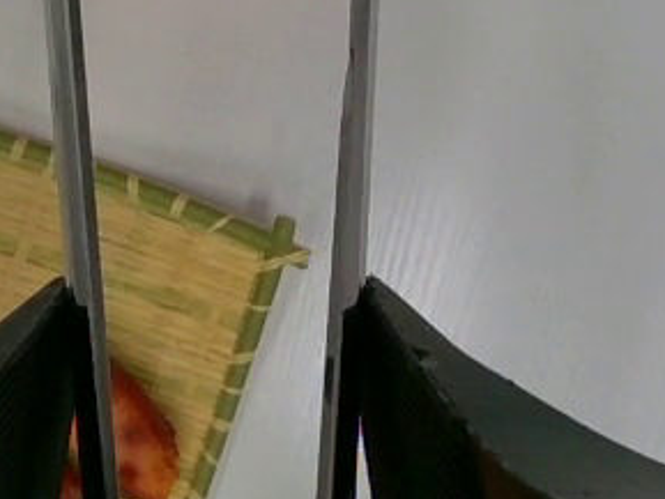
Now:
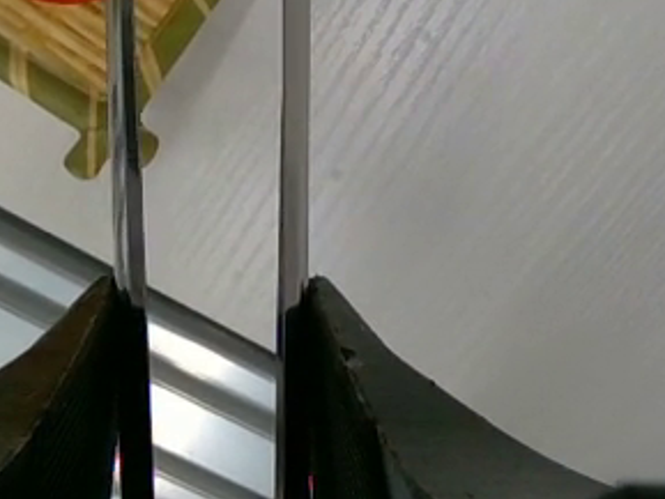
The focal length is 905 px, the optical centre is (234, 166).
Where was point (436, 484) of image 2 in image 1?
on the gripper
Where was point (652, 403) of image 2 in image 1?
out of view
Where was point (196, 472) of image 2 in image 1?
out of view
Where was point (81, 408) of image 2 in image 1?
on the gripper
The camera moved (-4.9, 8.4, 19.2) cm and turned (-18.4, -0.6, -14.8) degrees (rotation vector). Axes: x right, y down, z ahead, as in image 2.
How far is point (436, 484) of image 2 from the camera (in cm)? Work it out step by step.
In image 1: it moves with the camera, so can't triangulate
Depth by eye ≈ 7.0 cm
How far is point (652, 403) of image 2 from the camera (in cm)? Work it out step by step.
In image 1: out of view, so can't triangulate
Depth by eye ≈ 28.5 cm
